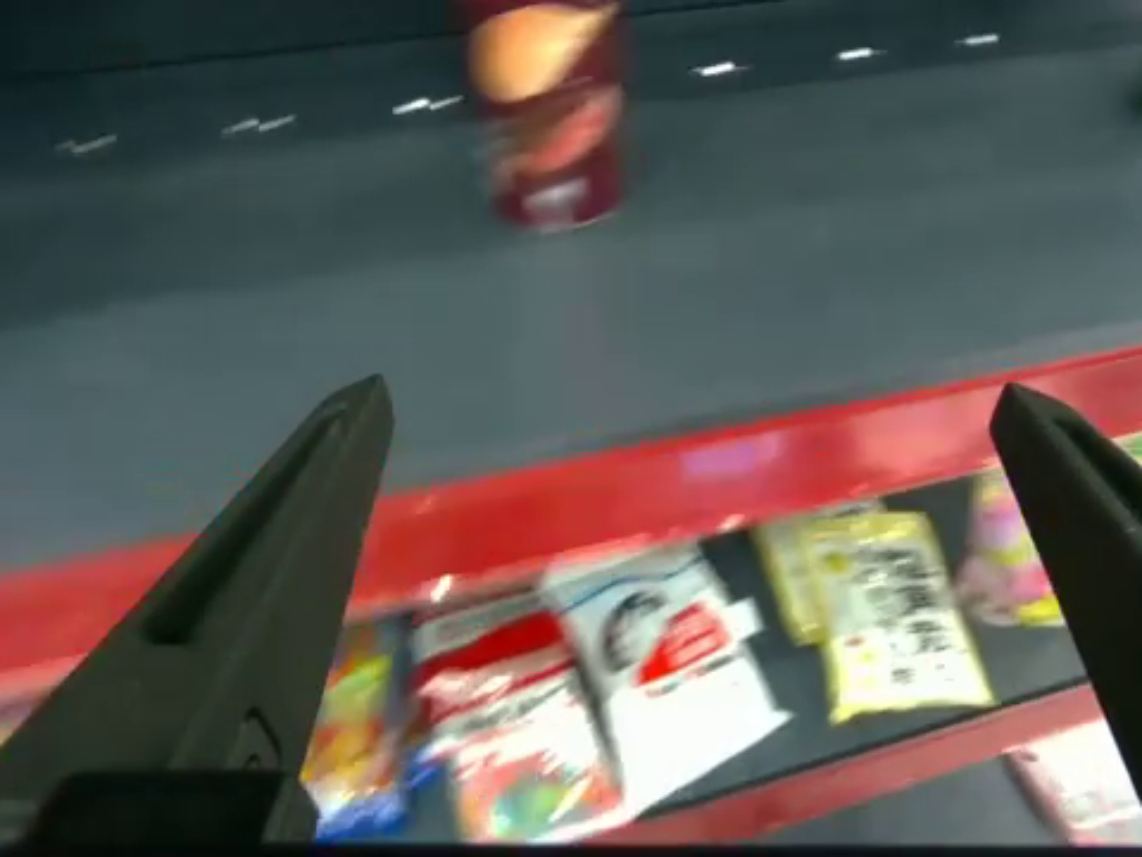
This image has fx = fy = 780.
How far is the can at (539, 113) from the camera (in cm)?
36.1
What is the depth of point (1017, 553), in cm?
63.9
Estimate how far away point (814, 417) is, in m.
0.293
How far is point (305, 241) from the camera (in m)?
0.389
